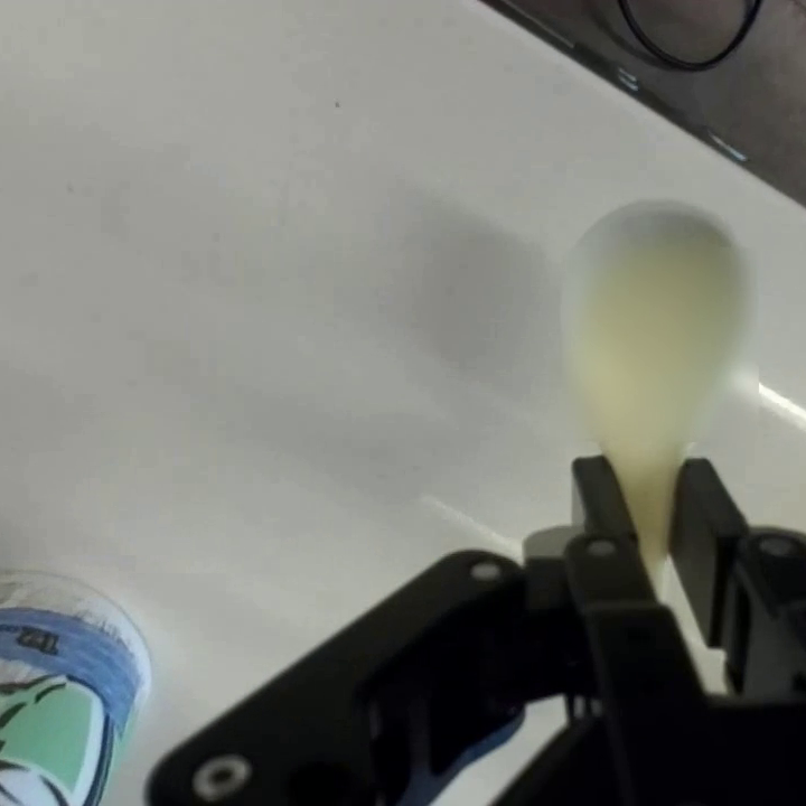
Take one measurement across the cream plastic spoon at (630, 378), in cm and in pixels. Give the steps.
Physical span ≈ 3.2 cm
Endpoints: (568, 370), (714, 390)
Apparent span = sqrt((714 - 568)^2 + (390 - 370)^2) = 147 px
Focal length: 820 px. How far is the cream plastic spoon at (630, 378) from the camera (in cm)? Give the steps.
Depth = focal length * physical span / apparent span = 820 * 3.2 / 147 = 17.9 cm
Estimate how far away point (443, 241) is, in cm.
19.6
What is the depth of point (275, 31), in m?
0.181
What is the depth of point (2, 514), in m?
0.226
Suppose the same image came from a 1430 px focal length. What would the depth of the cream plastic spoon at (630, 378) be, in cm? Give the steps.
Depth = focal length * physical span / apparent span = 1430 * 3.2 / 147 = 31.1 cm
